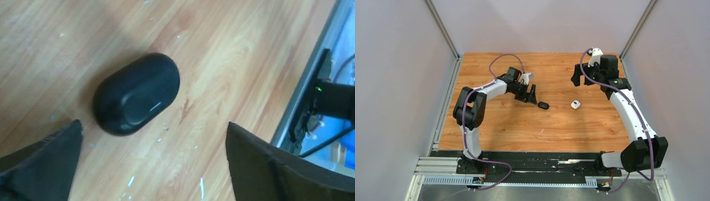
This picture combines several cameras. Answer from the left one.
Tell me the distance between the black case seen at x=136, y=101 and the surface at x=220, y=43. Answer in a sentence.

It's about 12.8 cm.

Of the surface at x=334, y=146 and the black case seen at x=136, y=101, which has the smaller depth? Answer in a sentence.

The black case seen at x=136, y=101 is closer to the camera.

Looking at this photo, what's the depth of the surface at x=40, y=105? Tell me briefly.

Maybe 13.0 cm.

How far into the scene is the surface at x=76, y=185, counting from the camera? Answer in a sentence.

That's 15.6 cm.

